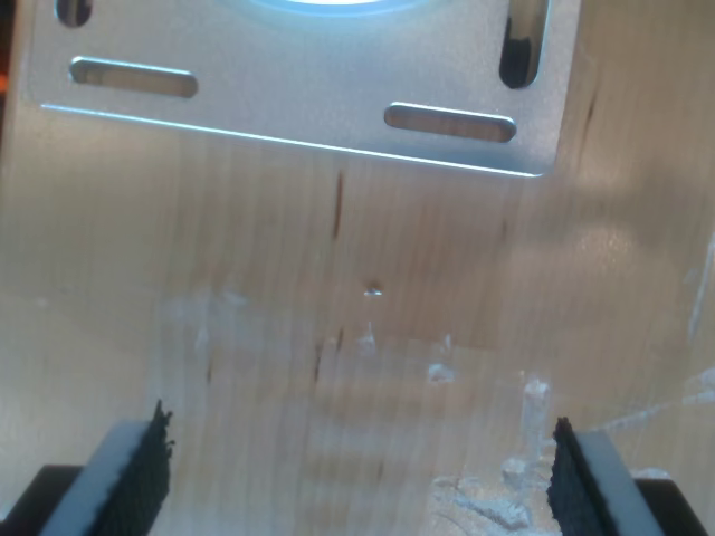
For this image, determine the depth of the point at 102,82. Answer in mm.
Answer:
Approx. 165mm
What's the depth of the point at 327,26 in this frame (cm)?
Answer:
Approx. 16.0cm
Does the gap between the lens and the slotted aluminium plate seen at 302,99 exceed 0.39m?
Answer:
No
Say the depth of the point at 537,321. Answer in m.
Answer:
Approx. 0.172m
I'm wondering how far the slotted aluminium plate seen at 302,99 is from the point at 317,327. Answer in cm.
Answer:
Approx. 5.7cm
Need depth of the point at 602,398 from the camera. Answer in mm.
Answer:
Approx. 173mm
